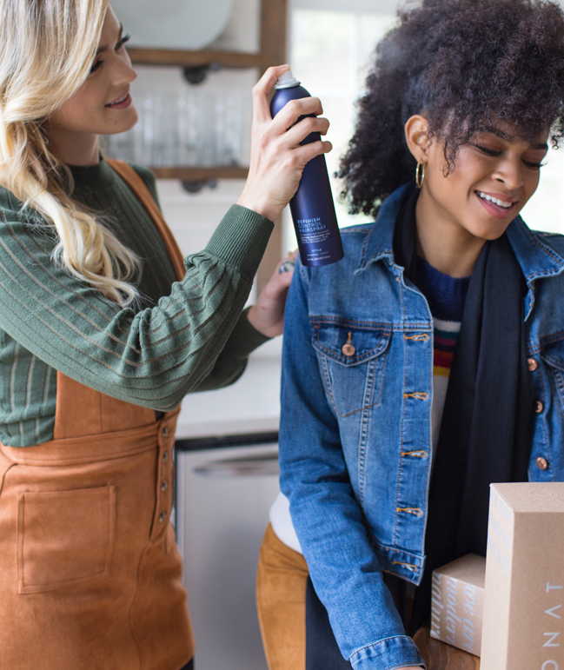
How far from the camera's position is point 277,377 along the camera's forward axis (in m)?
2.42

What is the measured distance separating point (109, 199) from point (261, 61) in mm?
1293

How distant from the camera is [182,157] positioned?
7.79 feet

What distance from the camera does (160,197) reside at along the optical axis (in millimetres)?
2410

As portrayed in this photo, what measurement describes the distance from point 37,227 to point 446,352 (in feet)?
2.07

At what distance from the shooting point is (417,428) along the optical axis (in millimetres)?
1162

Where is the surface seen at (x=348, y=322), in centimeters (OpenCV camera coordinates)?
(10, -2, 122)

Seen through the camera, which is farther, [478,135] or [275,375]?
[275,375]

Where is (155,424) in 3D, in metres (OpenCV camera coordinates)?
(-0.20, 0.14, 1.26)

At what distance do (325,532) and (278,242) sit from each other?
1.60 meters

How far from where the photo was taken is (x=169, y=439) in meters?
1.30

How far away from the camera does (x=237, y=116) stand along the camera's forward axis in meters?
2.41

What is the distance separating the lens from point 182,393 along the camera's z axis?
1069 mm

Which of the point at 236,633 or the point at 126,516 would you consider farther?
the point at 236,633

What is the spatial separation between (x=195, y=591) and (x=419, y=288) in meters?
1.10

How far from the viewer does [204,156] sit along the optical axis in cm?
239

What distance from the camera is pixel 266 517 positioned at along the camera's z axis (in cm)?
200

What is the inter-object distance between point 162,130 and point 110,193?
111 centimetres

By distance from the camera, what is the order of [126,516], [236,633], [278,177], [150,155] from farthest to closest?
[150,155] → [236,633] → [126,516] → [278,177]

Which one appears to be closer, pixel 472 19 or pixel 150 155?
pixel 472 19

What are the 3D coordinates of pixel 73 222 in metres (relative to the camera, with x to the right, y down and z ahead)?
(-0.29, -0.16, 1.10)

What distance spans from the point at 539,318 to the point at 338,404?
33 centimetres

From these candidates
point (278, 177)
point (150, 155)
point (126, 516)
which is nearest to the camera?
point (278, 177)
